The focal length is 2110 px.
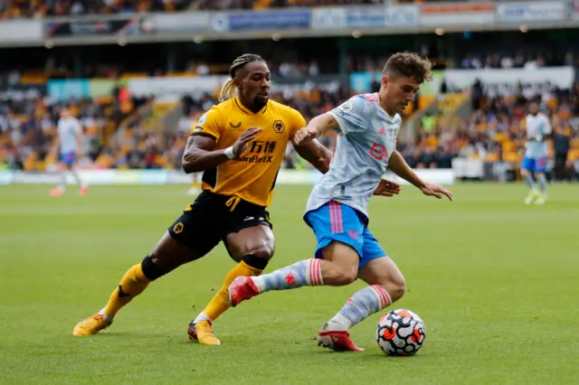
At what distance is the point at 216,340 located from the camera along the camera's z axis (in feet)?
49.1

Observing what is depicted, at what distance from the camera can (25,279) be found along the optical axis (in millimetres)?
23766

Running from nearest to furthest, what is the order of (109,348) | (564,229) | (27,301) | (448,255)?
(109,348)
(27,301)
(448,255)
(564,229)

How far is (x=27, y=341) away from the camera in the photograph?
15273mm

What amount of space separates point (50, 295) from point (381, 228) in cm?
1700

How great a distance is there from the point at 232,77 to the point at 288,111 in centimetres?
54

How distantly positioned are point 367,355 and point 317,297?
6.92 metres

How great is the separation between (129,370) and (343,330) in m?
1.93

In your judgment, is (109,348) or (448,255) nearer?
(109,348)

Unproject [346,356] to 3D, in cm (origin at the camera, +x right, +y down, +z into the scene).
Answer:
(37, 106, 1359)

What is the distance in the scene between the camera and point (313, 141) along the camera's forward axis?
1544 centimetres

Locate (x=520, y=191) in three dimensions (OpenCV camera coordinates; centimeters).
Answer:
(702, -4, 6394)

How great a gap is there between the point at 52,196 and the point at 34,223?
21.2 metres

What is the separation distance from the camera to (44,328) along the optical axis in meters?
16.8

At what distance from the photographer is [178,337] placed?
1575 centimetres

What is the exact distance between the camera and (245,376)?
12.1 meters

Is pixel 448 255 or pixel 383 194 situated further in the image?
pixel 448 255

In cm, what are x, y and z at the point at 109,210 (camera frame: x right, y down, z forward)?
(-415, 41, 4841)

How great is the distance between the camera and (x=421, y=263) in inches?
1041

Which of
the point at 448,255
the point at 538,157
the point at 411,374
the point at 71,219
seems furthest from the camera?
the point at 538,157

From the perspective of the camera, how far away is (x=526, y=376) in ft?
38.9

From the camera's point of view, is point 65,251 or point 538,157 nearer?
point 65,251

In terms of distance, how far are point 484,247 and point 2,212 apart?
744 inches
